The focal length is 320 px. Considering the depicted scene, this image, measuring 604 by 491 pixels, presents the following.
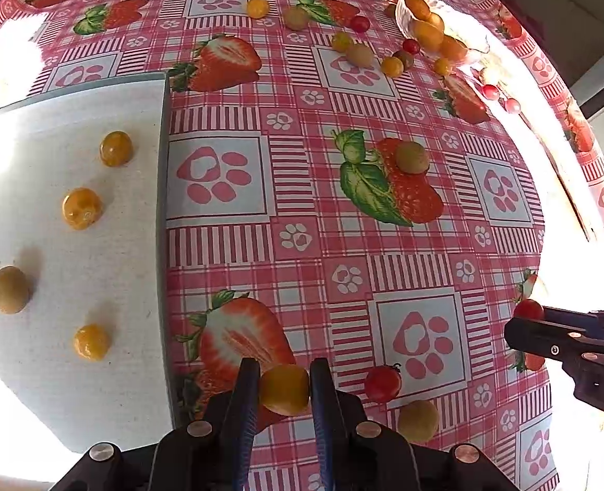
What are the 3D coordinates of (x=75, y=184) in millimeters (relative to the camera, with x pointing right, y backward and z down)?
(-149, -173, -46)

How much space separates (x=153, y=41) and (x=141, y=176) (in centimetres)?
16.5

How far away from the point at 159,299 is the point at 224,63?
20.8cm

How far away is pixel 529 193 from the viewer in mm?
275

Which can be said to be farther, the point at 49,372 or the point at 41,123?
the point at 41,123

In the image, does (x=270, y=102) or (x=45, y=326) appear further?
(x=270, y=102)

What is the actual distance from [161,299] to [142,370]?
0.156 feet

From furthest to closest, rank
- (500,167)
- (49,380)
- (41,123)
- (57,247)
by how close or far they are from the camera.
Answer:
1. (500,167)
2. (41,123)
3. (57,247)
4. (49,380)

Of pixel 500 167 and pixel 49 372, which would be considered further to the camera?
pixel 500 167

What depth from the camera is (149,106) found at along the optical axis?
20.1 centimetres

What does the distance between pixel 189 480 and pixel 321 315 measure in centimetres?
13.6

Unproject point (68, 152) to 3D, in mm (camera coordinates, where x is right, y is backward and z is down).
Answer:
(-164, -180, -73)

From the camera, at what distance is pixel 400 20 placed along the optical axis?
296 millimetres

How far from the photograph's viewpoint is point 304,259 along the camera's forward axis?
0.637 feet

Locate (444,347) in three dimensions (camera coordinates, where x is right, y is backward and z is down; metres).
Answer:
(0.098, -0.196, 0.066)

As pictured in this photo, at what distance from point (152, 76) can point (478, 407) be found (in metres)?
0.33

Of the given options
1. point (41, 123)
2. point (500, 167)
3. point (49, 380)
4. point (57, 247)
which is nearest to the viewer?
point (49, 380)

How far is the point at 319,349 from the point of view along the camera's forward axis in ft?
0.58

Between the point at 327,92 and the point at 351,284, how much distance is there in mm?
162

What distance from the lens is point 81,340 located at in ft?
0.43

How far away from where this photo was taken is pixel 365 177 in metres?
0.23

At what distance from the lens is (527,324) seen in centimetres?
14.3

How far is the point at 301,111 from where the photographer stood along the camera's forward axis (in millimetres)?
235
